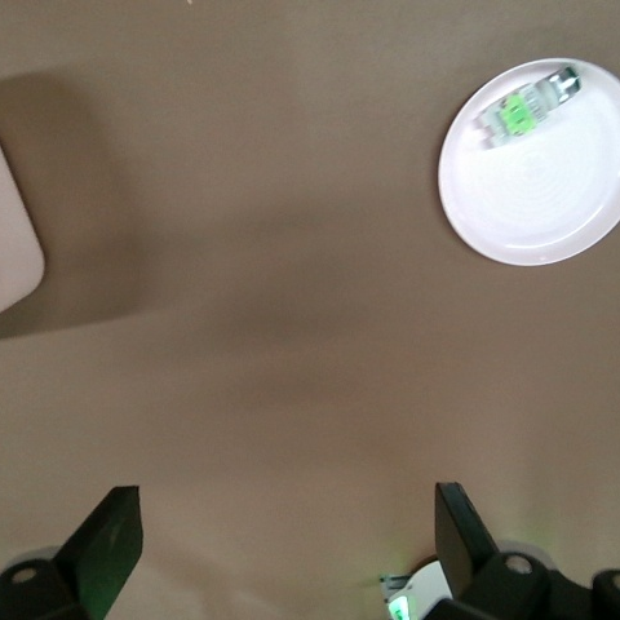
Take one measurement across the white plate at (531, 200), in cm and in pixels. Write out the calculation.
Actual size: about 18.3 cm
Opposite edges: (475, 93), (610, 229)
Apparent size = sqrt((610 - 475)^2 + (229 - 93)^2) = 192 px
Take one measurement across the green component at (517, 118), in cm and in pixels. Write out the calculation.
Actual size: about 3.4 cm
Opposite edges: (507, 97), (525, 132)
Apparent size = sqrt((525 - 507)^2 + (132 - 97)^2) = 39 px
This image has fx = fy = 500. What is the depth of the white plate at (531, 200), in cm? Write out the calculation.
Depth = focal length * actual size / apparent size = 500 * 18.3 / 192 = 47.7 cm
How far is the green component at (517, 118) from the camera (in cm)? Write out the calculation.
Depth = focal length * actual size / apparent size = 500 * 3.4 / 39 = 43.6 cm
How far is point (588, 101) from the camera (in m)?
0.447
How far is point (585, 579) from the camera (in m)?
0.650
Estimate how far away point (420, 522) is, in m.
0.636
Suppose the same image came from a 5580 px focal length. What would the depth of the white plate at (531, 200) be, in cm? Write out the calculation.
Depth = focal length * actual size / apparent size = 5580 * 18.3 / 192 = 531.8 cm
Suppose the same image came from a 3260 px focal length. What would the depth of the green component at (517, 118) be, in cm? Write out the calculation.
Depth = focal length * actual size / apparent size = 3260 * 3.4 / 39 = 284.2 cm
